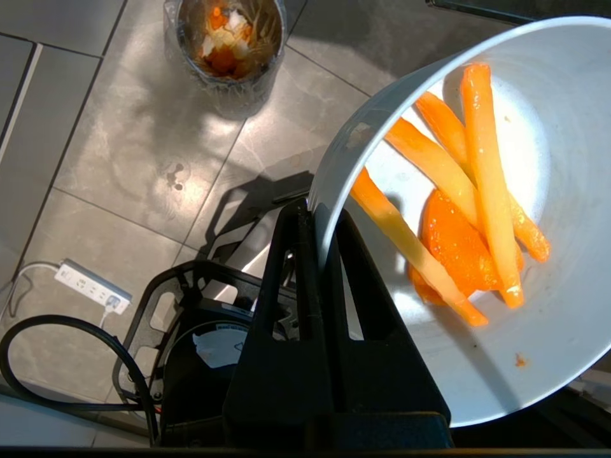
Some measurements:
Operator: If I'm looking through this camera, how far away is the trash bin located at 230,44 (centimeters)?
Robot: 89.8 cm
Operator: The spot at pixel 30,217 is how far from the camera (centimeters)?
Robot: 92.7 cm
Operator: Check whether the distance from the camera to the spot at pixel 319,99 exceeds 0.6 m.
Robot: yep
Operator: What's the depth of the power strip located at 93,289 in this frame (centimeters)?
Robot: 112.0 cm
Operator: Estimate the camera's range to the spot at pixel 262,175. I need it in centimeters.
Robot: 114.2 cm
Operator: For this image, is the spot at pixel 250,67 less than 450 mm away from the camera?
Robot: nope
